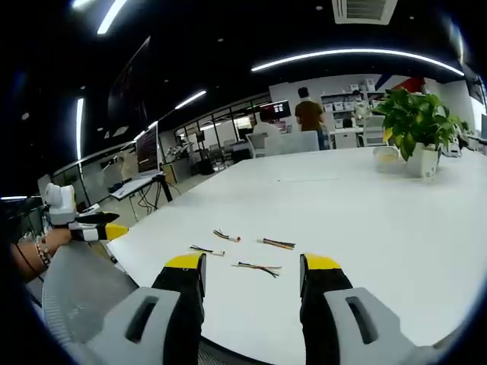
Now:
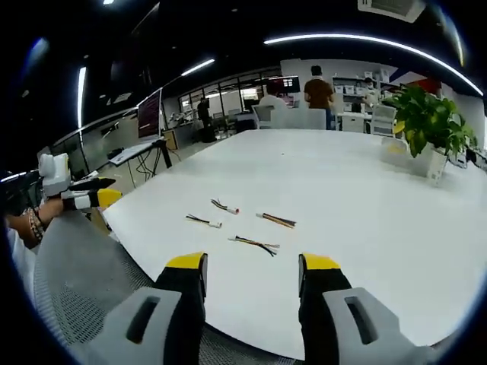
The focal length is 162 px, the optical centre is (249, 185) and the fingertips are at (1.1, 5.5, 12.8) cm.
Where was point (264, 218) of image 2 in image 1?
[265, 243]
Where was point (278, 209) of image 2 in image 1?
[277, 233]
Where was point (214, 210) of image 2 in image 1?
[216, 240]
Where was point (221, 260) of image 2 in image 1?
[224, 285]
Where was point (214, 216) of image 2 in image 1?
[217, 245]
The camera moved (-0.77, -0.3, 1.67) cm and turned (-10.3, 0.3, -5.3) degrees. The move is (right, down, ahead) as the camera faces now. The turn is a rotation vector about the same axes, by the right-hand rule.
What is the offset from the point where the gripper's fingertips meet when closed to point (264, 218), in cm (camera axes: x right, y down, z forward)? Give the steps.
In image 1: (265, 243)
Lens distortion: small
Corrected for the turn = (265, 243) rotated by (10.3, -0.3, 5.3) degrees = (260, 213)
Disparity in y = 213 - 218 = -5 px, too small to triangulate
Estimated depth: about 31.0 cm
Right of the camera: about 3.0 cm
Down from the camera: about 6.4 cm
Offset = (right, down, depth) - fingertips = (3.0, 6.4, 31.0) - (1.1, 5.5, 12.8) = (1.9, 0.9, 18.2) cm
Between the fingers? no
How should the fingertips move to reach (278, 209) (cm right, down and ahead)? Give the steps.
In image 1: (277, 233)
Lens distortion: small
Corrected for the turn = (277, 233) rotated by (10.3, -0.3, 5.3) degrees = (272, 205)
Disparity in x = 272 - 278 = -6 px, too small to triangulate
Estimated depth: about 32.8 cm
Right of the camera = (x - centre x) * depth / focal length = (278 - 249) * 32.8 / 162 = 5.9 cm
Down from the camera = (y - centre y) * depth / focal length = (209 - 185) * 32.8 / 162 = 4.9 cm
Offset = (right, down, depth) - fingertips = (5.9, 4.9, 32.8) - (1.1, 5.5, 12.8) = (4.8, -0.6, 20.0) cm
Between the fingers? no
